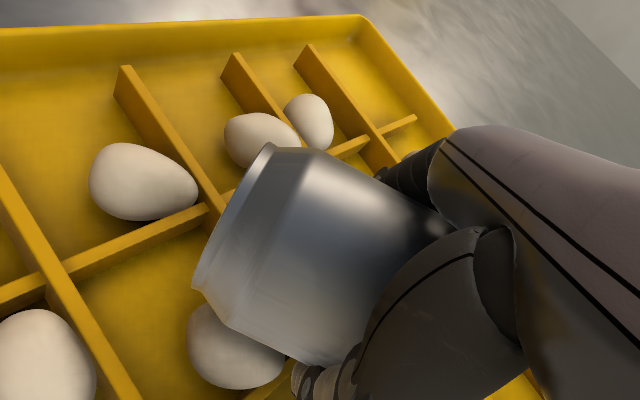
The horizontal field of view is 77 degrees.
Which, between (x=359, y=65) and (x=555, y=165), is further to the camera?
(x=359, y=65)

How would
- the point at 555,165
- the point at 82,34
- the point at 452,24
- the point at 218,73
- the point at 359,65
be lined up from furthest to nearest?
1. the point at 452,24
2. the point at 359,65
3. the point at 218,73
4. the point at 82,34
5. the point at 555,165

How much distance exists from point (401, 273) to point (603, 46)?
231.4cm

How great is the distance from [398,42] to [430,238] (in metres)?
0.384

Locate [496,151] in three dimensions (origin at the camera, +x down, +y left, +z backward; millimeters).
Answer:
(-11, -40, -92)

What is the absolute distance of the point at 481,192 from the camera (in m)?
0.087

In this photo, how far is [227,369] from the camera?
0.156 meters

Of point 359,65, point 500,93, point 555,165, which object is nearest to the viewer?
point 555,165

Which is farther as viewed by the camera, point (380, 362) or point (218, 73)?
point (218, 73)

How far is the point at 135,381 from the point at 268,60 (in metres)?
0.232

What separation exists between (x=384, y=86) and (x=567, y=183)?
326 mm

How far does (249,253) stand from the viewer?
0.373 ft

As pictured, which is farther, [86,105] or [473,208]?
[86,105]

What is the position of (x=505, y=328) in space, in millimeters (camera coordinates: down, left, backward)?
(23, -33, -71)

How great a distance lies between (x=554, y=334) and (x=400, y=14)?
1.680 feet

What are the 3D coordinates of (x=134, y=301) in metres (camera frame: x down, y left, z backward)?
(0.043, 0.079, -0.173)

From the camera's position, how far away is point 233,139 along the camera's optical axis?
8.75 inches

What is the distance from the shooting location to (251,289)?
4.50 inches

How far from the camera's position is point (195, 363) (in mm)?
160

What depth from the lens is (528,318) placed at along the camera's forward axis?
61 mm

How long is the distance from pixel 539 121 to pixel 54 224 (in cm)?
59.9

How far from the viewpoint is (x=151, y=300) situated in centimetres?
17.7

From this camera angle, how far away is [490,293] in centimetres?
7.1
